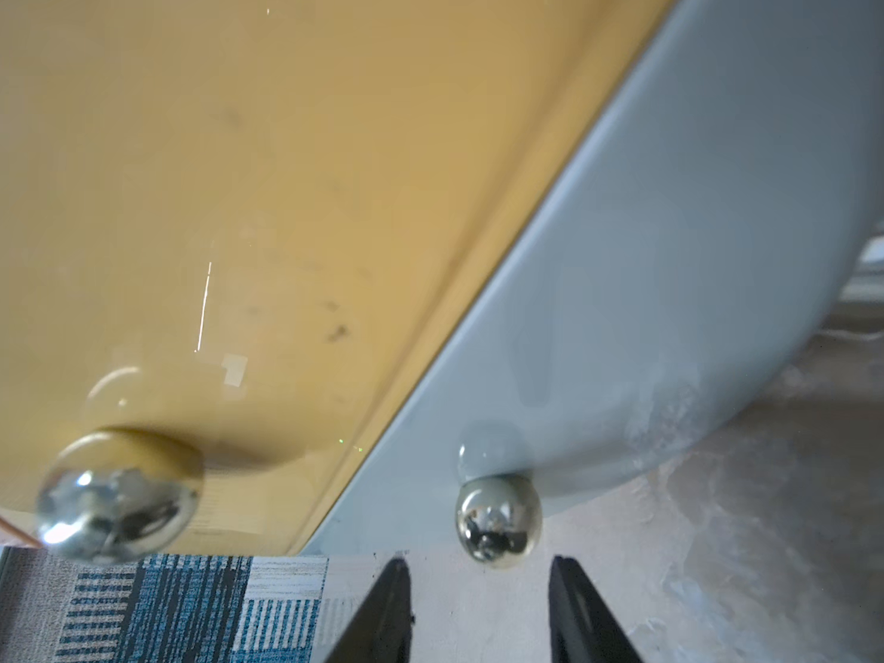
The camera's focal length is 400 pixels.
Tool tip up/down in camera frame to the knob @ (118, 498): up
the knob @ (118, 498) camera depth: 7 cm
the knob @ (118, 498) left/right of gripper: left
